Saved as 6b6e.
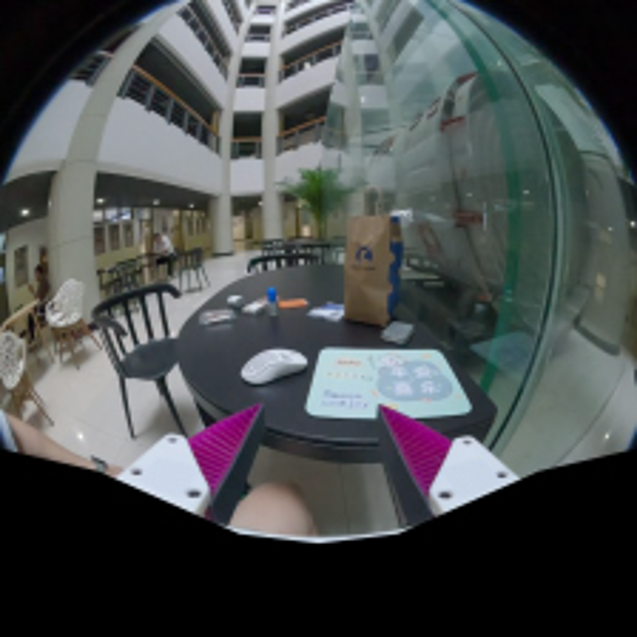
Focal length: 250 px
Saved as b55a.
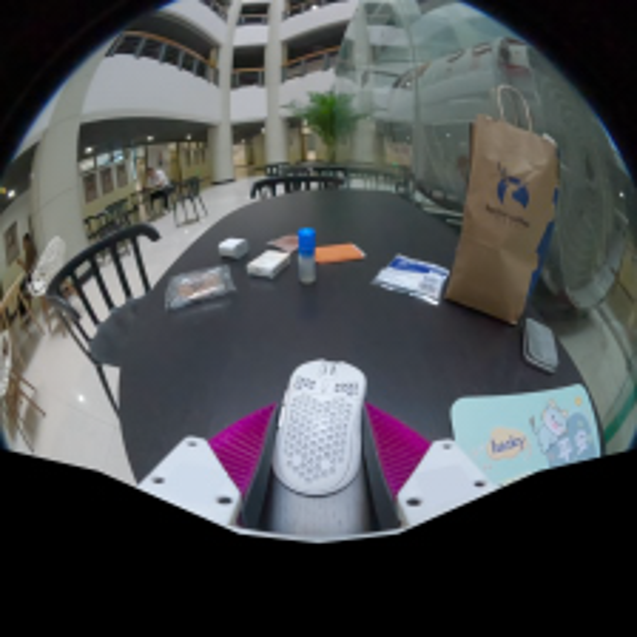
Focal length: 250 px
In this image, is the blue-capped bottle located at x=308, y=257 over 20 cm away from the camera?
yes
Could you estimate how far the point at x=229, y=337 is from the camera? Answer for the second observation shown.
Along the camera's viewing axis, the point at x=229, y=337 is 28.4 cm out.
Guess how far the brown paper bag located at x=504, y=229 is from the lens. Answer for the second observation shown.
The camera is separated from the brown paper bag located at x=504, y=229 by 23.1 cm.
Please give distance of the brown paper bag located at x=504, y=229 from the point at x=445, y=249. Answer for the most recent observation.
In the real scene, the brown paper bag located at x=504, y=229 and the point at x=445, y=249 are separated by 29.4 cm, point to point.
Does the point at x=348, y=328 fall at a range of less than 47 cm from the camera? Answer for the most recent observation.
yes
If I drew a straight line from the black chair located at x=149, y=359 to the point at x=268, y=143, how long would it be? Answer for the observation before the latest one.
Measured in 3D, the distance from the black chair located at x=149, y=359 to the point at x=268, y=143 is 744.0 cm.
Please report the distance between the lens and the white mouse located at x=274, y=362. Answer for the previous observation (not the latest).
The distance from the camera to the white mouse located at x=274, y=362 is 43.3 cm.
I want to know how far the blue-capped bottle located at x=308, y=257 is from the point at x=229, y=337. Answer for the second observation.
In the real scene, the blue-capped bottle located at x=308, y=257 and the point at x=229, y=337 are separated by 16.3 cm, point to point.
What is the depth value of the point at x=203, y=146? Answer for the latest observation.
The photo places the point at x=203, y=146 at a depth of 559.1 cm.
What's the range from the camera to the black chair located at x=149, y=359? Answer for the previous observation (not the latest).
The z-distance from the camera to the black chair located at x=149, y=359 is 104.3 cm.
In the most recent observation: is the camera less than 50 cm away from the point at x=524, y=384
yes
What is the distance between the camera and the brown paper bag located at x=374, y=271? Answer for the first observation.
The estimated depth of the brown paper bag located at x=374, y=271 from the camera is 60.9 cm.
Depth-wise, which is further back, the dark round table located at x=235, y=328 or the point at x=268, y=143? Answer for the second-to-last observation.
Of the dark round table located at x=235, y=328 and the point at x=268, y=143, the one sitting further away is the point at x=268, y=143.
